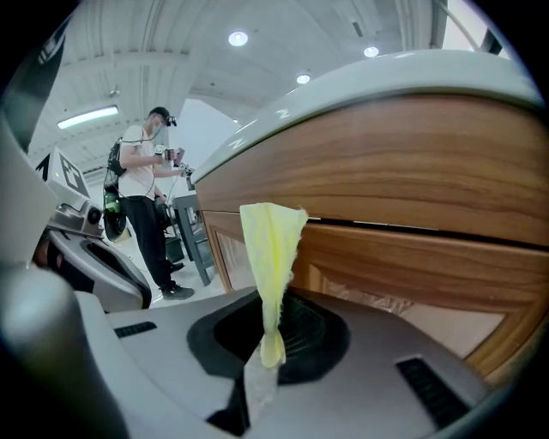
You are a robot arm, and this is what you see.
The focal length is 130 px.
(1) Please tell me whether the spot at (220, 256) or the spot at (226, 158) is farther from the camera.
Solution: spot at (220, 256)
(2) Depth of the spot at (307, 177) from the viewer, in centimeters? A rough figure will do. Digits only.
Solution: 9
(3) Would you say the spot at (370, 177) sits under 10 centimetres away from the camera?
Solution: yep
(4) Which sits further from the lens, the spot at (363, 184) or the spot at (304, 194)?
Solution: spot at (304, 194)
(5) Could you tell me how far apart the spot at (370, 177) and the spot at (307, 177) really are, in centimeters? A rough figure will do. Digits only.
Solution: 4
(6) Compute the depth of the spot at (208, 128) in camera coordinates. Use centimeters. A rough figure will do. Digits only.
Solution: 296
